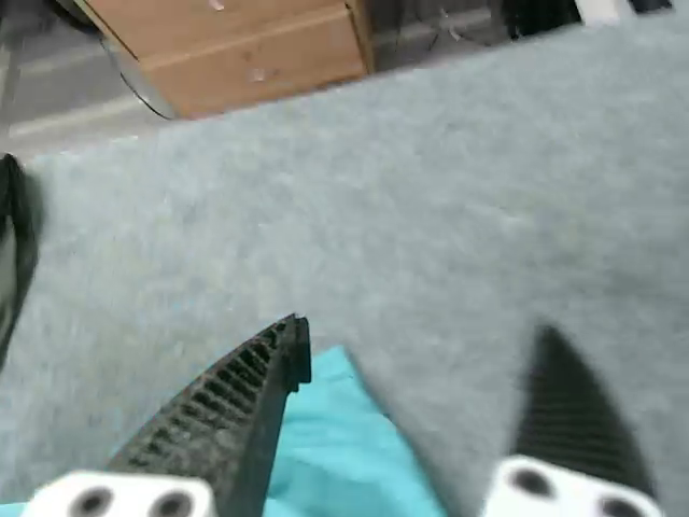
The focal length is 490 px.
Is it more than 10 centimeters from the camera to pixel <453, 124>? yes
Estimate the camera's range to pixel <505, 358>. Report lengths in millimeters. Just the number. 229
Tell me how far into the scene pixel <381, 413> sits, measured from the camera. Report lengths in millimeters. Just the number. 237
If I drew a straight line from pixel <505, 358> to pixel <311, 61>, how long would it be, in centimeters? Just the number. 89.6
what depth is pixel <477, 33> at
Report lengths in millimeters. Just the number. 1024
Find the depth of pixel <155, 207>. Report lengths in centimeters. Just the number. 32.2
